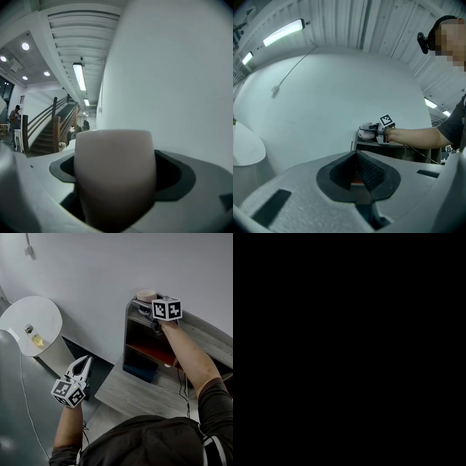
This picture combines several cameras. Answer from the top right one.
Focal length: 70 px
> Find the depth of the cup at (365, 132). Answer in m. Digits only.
0.380
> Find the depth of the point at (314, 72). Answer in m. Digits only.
0.718
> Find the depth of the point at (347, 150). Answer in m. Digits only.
0.452
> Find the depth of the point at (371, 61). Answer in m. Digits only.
0.861
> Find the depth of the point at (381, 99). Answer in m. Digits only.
0.616
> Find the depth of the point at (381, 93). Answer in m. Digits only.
0.641
